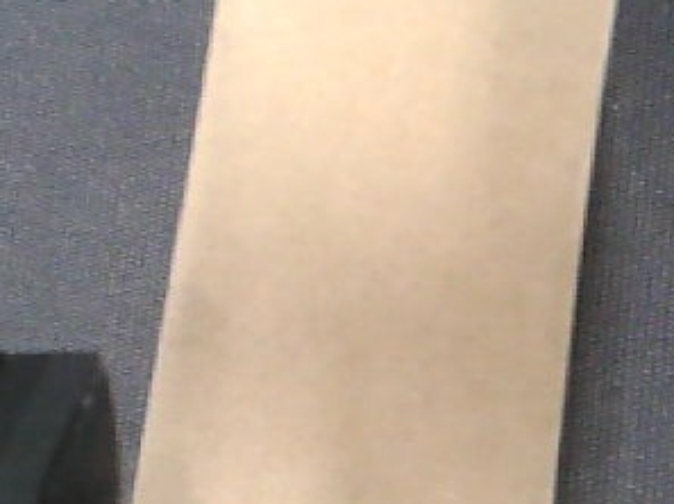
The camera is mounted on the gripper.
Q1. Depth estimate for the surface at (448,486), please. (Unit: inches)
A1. 5.1

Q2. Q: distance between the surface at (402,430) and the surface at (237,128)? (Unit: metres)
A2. 0.040

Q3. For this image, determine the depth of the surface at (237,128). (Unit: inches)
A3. 5.2

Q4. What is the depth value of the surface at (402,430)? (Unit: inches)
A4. 5.1

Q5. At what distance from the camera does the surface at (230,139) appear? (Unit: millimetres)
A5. 133

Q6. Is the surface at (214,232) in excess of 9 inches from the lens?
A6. No

